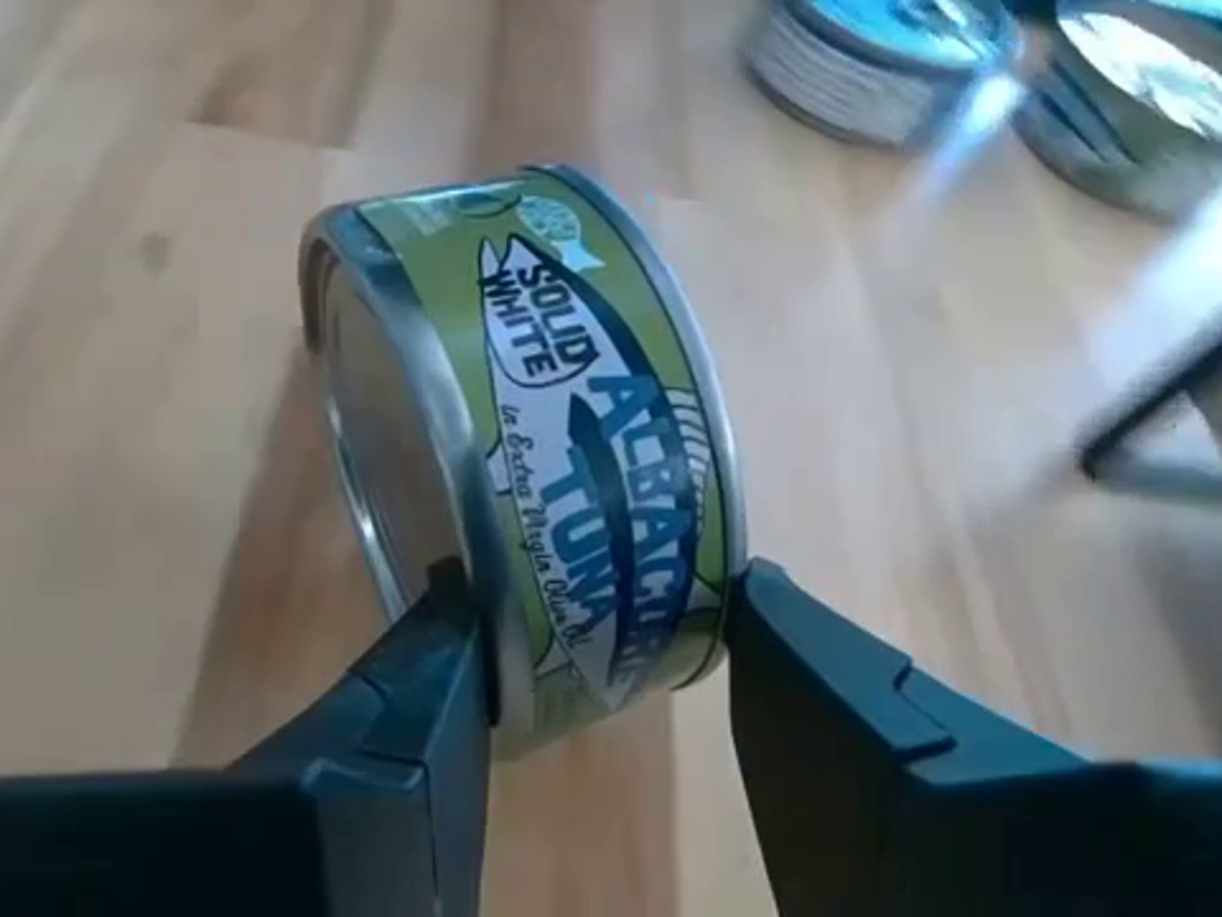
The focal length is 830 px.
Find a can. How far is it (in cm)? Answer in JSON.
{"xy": [533, 441], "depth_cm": 8.7}
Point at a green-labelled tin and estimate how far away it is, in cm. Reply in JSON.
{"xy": [1162, 105], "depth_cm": 27.1}
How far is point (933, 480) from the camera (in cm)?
20.2
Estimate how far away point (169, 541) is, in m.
0.155
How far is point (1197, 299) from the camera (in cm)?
26.9
